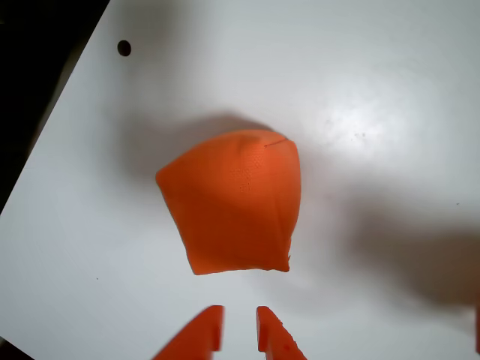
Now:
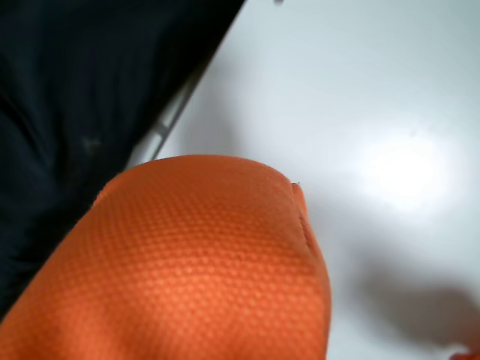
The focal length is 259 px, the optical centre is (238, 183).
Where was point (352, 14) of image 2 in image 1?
out of view
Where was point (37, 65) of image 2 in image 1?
out of view
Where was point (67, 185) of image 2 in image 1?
out of view
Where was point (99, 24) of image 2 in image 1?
out of view
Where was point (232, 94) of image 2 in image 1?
out of view
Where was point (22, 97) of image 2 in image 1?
out of view
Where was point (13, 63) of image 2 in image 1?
out of view
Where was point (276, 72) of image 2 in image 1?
out of view
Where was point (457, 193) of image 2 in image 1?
out of view
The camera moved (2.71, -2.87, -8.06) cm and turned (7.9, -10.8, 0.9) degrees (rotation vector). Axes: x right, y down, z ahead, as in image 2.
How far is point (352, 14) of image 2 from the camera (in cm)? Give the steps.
Same point in image 1: out of view, so can't triangulate
Depth by eye: about 19.4 cm
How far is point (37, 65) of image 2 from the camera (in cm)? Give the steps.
Same point in image 1: out of view, so can't triangulate
Depth by eye: about 26.4 cm
